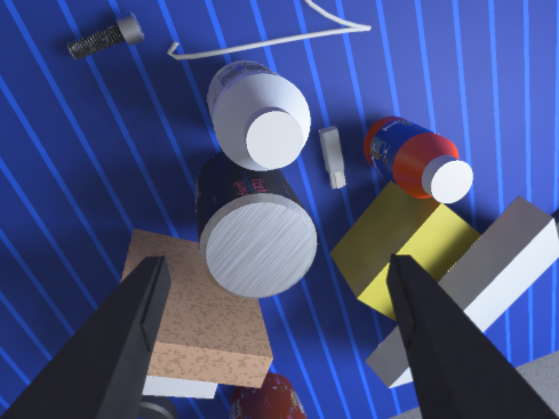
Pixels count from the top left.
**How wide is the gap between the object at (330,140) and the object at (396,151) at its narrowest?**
22 millimeters

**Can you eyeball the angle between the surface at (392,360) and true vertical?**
31°

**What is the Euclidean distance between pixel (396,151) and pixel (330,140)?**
57 millimeters

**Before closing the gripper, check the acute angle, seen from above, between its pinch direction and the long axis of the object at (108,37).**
20°

